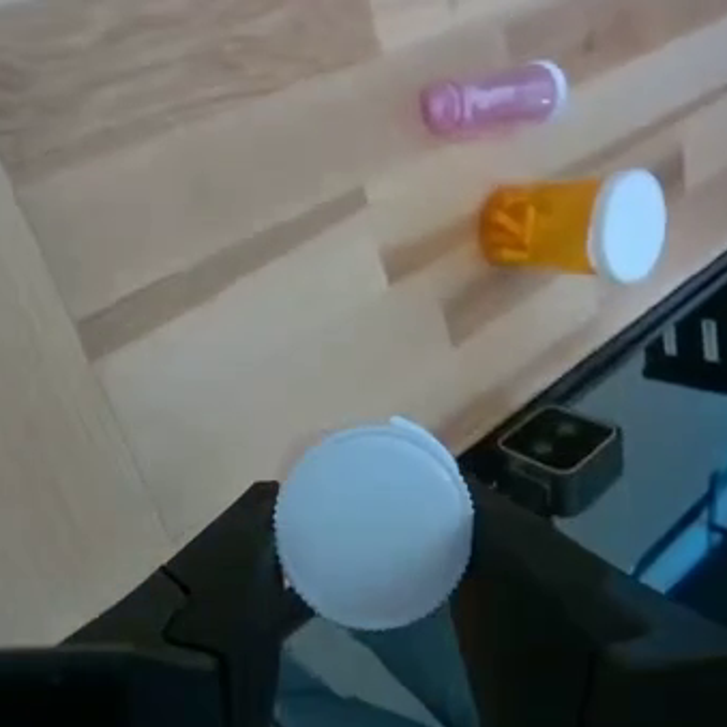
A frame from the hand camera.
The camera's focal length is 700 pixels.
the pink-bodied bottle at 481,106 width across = 2.2 cm.
